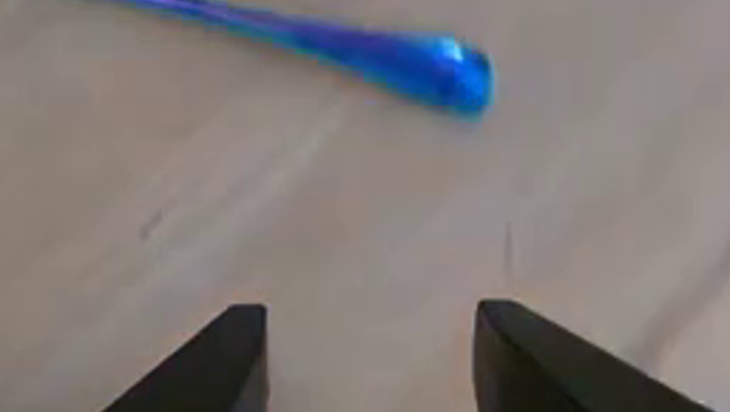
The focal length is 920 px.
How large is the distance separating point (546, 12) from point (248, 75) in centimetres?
9.2

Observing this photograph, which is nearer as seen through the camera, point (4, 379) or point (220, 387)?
point (220, 387)

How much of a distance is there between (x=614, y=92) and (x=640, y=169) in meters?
0.03

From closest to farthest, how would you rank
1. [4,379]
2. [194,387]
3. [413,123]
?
[194,387]
[4,379]
[413,123]

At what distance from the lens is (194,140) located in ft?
0.72

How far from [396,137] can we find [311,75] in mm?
30

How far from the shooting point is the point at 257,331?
9.7cm

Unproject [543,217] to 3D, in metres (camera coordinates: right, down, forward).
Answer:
(0.050, 0.003, 0.270)

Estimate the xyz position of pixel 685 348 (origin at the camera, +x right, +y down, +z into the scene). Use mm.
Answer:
(100, 44, 301)

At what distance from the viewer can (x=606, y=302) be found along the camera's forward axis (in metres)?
0.28

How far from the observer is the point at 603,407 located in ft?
0.26

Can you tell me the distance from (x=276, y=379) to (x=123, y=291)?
47 mm

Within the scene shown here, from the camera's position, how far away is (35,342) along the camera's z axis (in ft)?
0.67

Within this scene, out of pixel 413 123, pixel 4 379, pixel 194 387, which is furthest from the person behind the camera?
pixel 413 123

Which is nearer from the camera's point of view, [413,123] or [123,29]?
[123,29]

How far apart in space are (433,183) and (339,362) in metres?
0.05

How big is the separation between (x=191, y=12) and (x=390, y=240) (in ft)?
0.26

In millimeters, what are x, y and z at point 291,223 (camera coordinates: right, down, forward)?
(-19, 4, 233)

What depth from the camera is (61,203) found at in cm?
20.5

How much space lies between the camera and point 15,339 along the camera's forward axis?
0.20 metres

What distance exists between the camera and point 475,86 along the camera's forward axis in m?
0.25

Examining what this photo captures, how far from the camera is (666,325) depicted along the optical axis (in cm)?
29.6
